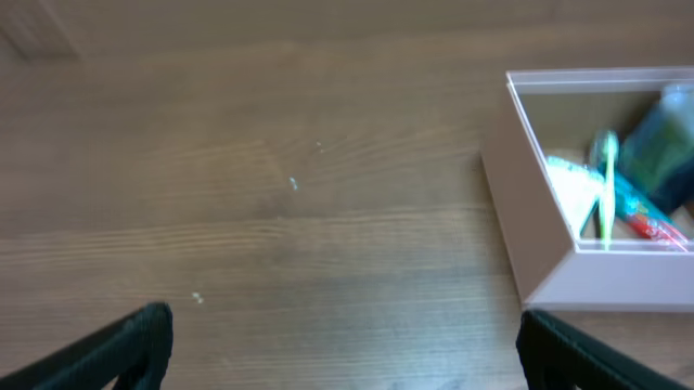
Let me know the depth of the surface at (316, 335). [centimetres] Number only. 28.9
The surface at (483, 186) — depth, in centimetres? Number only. 37.8
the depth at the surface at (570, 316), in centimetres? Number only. 28.9
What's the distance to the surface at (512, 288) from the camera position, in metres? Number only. 0.306
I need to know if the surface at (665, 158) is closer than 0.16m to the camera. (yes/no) no
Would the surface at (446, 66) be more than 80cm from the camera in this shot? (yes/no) no
